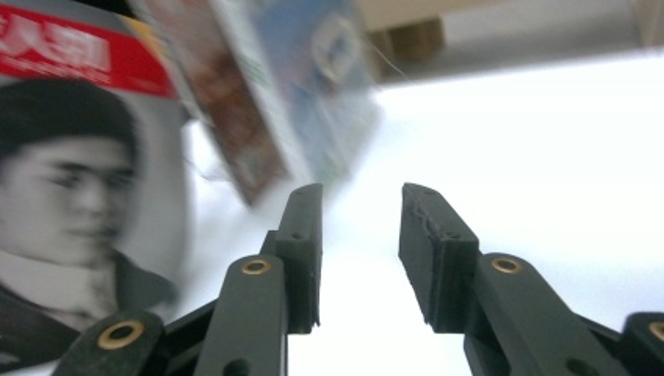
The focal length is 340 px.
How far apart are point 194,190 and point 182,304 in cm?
19.2

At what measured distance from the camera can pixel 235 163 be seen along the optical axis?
35.0cm

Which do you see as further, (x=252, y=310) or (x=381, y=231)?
(x=381, y=231)

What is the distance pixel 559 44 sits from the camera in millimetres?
1566

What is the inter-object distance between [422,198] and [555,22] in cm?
214.6

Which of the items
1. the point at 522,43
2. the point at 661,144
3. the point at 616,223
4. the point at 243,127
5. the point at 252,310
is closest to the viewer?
the point at 252,310

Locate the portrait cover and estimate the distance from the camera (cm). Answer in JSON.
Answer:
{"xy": [71, 171], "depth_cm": 24.7}

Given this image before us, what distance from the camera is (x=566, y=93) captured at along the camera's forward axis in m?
0.334

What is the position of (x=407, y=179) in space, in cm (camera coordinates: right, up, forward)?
(7.4, 0.9, 33.0)

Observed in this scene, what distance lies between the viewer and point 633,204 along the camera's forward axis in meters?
0.230

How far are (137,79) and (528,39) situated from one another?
1.943 meters

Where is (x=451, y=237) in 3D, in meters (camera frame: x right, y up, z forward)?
(0.026, -0.011, 0.073)

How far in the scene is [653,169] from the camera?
0.242 metres

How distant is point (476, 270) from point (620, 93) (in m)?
0.347

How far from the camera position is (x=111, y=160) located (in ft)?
0.871

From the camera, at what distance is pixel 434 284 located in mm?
78

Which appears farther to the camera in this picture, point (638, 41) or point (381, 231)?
point (638, 41)

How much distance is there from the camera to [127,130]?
0.889ft
